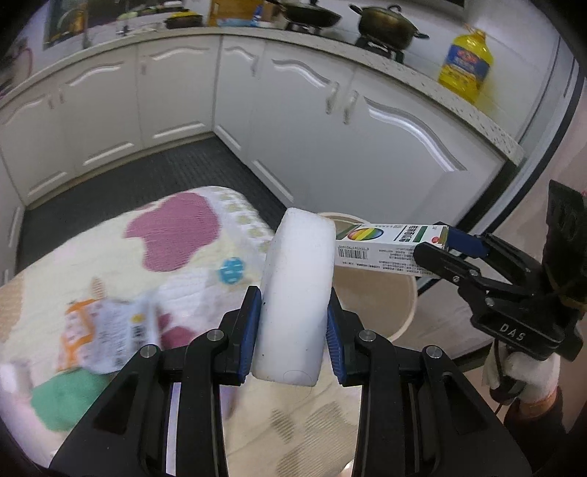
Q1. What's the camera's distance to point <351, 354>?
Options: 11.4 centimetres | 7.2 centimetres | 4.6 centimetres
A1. 7.2 centimetres

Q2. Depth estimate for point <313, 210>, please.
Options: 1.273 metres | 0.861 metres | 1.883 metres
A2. 0.861 metres

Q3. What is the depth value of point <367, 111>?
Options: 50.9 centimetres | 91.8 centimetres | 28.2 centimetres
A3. 50.9 centimetres

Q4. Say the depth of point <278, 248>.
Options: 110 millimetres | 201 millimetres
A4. 110 millimetres

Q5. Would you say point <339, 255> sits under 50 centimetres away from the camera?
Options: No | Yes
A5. Yes

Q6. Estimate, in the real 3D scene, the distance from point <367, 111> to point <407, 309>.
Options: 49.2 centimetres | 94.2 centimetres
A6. 49.2 centimetres

